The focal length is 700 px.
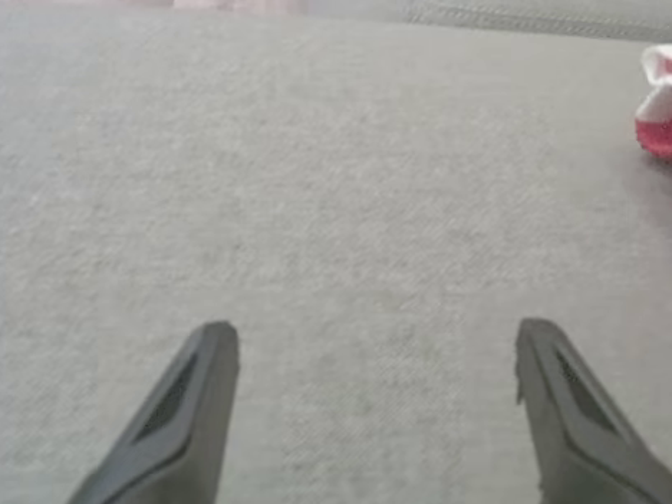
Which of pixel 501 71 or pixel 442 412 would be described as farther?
pixel 501 71

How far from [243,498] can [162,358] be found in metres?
0.040

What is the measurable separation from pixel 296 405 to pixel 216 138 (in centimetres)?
11.6

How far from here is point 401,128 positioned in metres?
0.253

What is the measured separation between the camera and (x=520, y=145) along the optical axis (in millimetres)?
249

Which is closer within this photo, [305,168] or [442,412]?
[442,412]

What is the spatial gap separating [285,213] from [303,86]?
0.291ft

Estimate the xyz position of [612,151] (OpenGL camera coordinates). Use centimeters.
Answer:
(10.0, 3.6, -25.1)

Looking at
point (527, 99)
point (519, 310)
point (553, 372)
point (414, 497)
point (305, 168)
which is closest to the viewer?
point (553, 372)

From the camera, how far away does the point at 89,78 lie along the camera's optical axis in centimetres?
27.4

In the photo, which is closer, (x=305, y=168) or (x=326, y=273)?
(x=326, y=273)

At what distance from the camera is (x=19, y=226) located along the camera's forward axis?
0.639ft

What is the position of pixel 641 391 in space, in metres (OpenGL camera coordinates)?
(0.072, -0.033, -0.161)

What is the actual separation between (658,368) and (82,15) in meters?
0.289

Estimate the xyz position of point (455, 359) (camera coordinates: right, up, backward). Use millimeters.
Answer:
(29, -26, -165)

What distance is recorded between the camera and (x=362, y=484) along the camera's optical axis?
0.138 metres

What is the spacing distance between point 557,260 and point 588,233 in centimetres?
1.9

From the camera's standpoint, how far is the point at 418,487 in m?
0.139

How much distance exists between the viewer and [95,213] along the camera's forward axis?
0.201 m

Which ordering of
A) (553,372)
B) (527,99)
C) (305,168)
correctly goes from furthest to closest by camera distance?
(527,99) → (305,168) → (553,372)

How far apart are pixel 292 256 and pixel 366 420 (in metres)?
0.057

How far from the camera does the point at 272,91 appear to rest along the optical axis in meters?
0.273

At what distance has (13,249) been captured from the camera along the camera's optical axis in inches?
7.35
